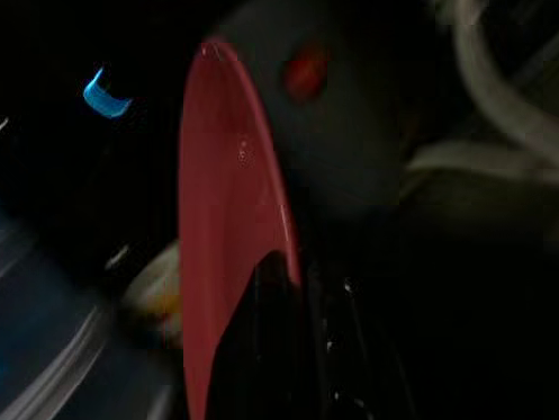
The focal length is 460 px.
Q1. What's the range from the camera to point (x=47, y=402), in inches? Tell me briefly.
A1. Point (x=47, y=402) sits 14.1 inches from the camera.

Q2. What's the range from the camera to point (x=53, y=409), in inches? Tell me briefly.
A2. Point (x=53, y=409) sits 14.5 inches from the camera.

Q3. What's the range from the camera to point (x=337, y=386), in inches? Tell me briefly.
A3. Point (x=337, y=386) sits 2.7 inches from the camera.

Q4. What's the range from the camera to point (x=246, y=98), in inches? Tell me briefly.
A4. Point (x=246, y=98) sits 6.0 inches from the camera.

Q5. What's the range from the camera to point (x=242, y=329), in inches? Tell me briefly.
A5. Point (x=242, y=329) sits 3.2 inches from the camera.

